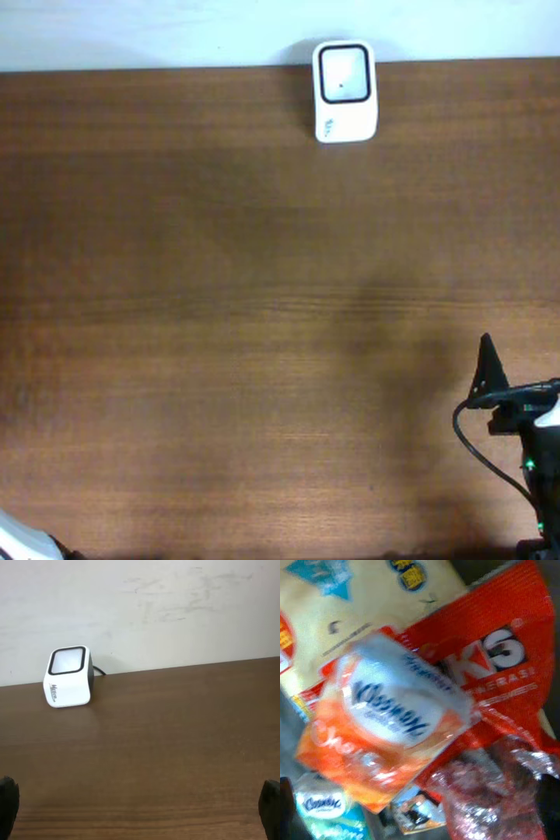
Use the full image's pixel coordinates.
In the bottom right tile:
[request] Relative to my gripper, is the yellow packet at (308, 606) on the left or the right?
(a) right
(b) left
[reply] b
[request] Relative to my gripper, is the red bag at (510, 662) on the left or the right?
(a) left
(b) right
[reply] b
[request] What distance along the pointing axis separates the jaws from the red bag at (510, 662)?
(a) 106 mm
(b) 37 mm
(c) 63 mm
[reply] b
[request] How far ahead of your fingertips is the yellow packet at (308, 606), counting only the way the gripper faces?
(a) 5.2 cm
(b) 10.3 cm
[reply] a
